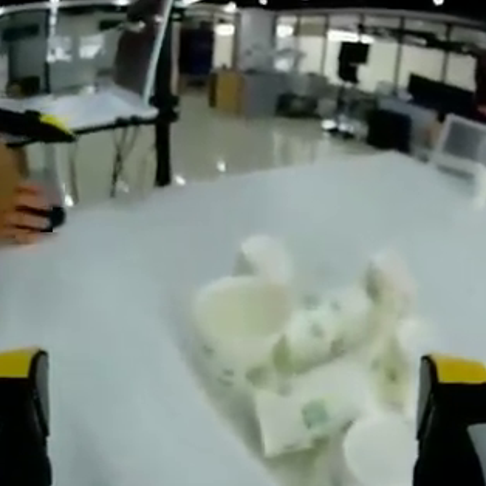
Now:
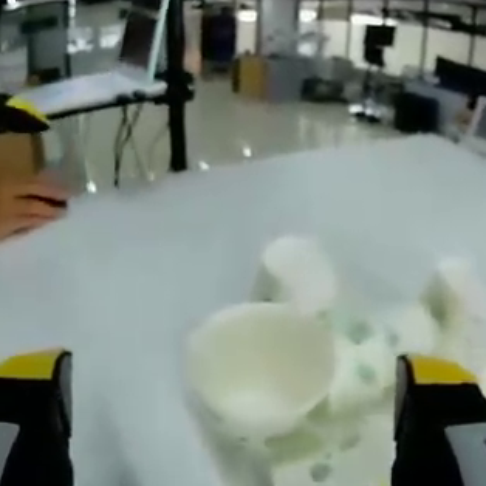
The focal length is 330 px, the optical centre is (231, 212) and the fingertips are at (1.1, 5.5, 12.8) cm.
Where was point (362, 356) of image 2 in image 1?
[314, 318]
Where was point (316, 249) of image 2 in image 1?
[281, 247]
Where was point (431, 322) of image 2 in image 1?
[366, 297]
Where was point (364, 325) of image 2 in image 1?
[315, 298]
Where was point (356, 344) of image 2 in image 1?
[308, 309]
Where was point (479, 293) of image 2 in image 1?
[405, 277]
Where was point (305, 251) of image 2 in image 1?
[273, 245]
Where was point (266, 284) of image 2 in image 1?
[244, 265]
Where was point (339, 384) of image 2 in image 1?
[297, 335]
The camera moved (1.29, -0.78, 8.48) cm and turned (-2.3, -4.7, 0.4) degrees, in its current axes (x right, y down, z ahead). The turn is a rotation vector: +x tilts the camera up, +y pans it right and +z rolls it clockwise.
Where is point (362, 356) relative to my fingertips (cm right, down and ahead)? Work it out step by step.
Match in image 1: (314, 318)
Lens distortion: too large to triangulate
Depth by eye ~ 17.1 cm
Right of the camera ~ 7.8 cm
Down from the camera ~ 8.6 cm
Offset = (right, down, depth) - fingertips = (7.8, 8.6, 17.1) - (1.1, 5.5, 12.8) = (6.7, 3.1, 4.3) cm
Between the fingers? no
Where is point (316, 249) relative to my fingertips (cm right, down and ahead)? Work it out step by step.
Match in image 1: (281, 247)
Lens distortion: too large to triangulate
Depth by eye ~ 22.5 cm
Right of the camera ~ 6.0 cm
Down from the camera ~ 2.6 cm
Offset = (right, down, depth) - fingertips = (6.0, 2.6, 22.5) - (1.1, 5.5, 12.8) = (4.9, -2.9, 9.7) cm
Between the fingers? no
